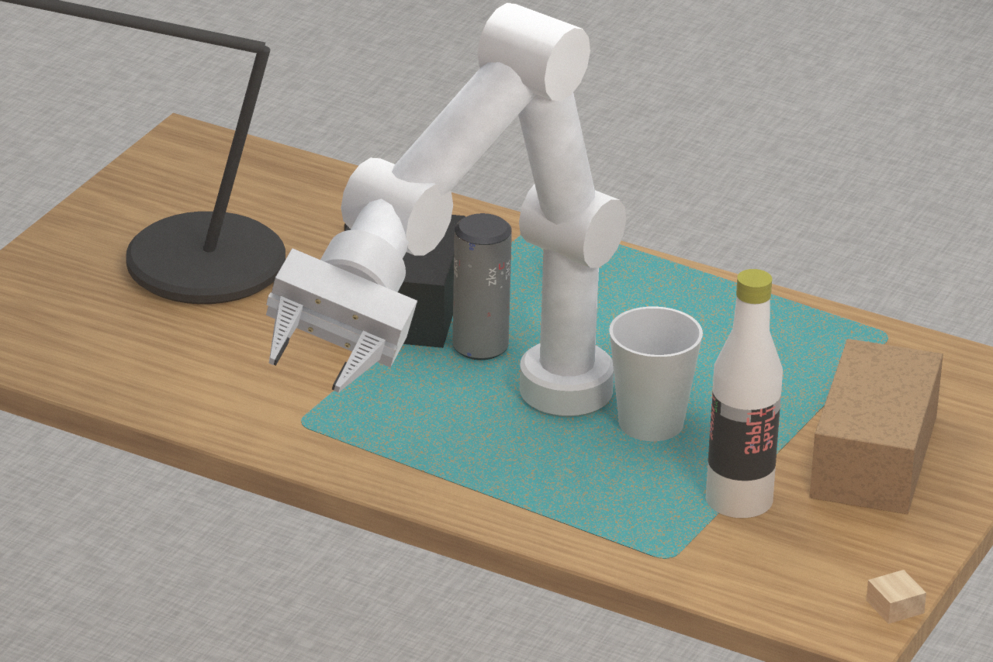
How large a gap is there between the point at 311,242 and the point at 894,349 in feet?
2.037

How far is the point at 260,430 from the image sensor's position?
3.313 meters

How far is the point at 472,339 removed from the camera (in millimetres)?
3404

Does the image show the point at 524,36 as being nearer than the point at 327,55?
Yes

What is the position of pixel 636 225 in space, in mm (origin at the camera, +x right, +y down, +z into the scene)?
(207, -156, 5361)

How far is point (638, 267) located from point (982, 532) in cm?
52.3

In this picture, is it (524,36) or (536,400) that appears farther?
(536,400)

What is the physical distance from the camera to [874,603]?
310.2cm

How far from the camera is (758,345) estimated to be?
3.131 m

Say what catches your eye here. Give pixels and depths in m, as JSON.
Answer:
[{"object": "bottle", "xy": [745, 406], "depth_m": 3.149}, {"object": "cup", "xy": [653, 370], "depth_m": 3.257}]

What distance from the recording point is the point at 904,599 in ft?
10.110

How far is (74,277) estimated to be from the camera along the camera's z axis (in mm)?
3530

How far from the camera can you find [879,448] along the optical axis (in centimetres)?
319.4

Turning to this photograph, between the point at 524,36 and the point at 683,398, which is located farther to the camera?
the point at 683,398

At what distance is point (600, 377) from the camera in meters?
3.336

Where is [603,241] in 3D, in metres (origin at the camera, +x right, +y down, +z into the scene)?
(0.096, -0.080, 3.261)

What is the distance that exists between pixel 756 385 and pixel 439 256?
42.8cm

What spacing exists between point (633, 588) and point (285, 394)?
0.428 meters
